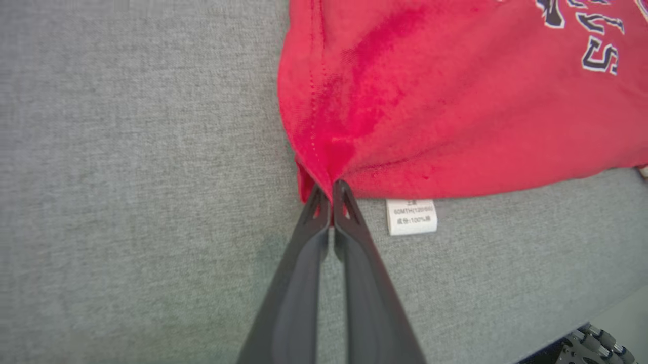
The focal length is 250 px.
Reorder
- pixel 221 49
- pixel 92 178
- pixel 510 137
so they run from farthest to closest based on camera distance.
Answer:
pixel 510 137 > pixel 221 49 > pixel 92 178

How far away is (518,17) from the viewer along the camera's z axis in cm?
14.9

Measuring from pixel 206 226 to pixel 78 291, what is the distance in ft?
0.167

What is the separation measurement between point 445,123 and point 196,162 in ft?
0.400

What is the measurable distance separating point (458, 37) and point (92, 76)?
0.597 ft

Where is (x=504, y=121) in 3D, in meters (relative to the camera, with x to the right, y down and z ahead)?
(0.105, -0.030, 0.140)

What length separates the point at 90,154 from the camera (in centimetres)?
9.5

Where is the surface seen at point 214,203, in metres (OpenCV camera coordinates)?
(-0.046, 0.012, 0.103)

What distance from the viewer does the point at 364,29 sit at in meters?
0.122

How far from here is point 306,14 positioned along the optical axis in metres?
0.121

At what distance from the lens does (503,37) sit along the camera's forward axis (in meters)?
0.144

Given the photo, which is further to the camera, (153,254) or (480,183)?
(480,183)

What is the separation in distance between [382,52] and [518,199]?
0.115 m

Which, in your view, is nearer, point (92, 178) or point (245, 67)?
point (92, 178)

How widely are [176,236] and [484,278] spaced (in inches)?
5.96

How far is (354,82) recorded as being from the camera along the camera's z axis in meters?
0.120

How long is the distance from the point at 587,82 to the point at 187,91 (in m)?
0.252

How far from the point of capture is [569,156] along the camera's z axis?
14.7 centimetres

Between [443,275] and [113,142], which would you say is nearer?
[113,142]

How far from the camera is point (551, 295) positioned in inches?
5.57

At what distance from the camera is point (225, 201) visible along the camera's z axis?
104 millimetres

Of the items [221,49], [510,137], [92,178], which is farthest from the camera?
[510,137]

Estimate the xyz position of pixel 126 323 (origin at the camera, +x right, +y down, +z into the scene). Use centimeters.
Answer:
(-7.5, 5.7, 9.0)
